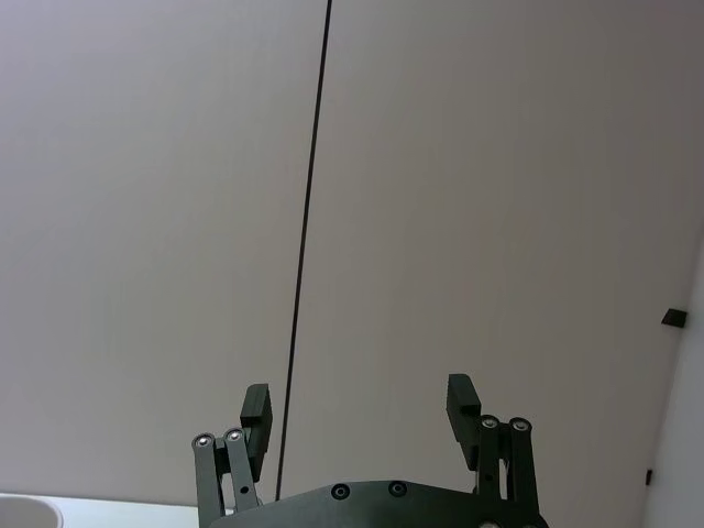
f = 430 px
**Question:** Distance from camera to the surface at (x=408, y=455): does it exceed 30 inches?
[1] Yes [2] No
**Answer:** 2

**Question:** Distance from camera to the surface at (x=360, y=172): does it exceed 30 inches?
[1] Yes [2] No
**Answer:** 2

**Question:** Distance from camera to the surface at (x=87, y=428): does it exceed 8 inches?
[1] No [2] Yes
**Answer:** 2

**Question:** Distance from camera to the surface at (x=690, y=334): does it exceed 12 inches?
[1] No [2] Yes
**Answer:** 2

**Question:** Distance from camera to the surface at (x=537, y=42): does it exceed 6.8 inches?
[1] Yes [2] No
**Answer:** 1

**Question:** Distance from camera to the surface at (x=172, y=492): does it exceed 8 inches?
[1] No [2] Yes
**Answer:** 2

